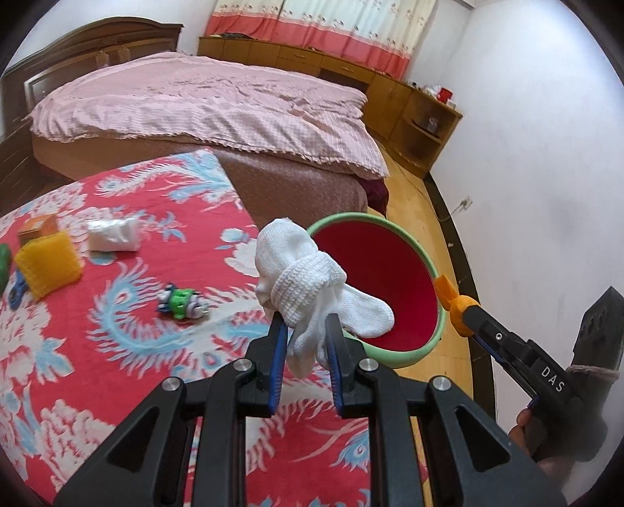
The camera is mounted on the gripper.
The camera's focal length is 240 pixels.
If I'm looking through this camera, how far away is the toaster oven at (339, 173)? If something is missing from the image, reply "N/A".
N/A
For the spot at (199, 255) and the spot at (376, 134), whose distance to the camera is larger?
The spot at (376, 134).
What's the depth to the table at (116, 351)? If something is missing from the image, reply "N/A".
5.7 inches.
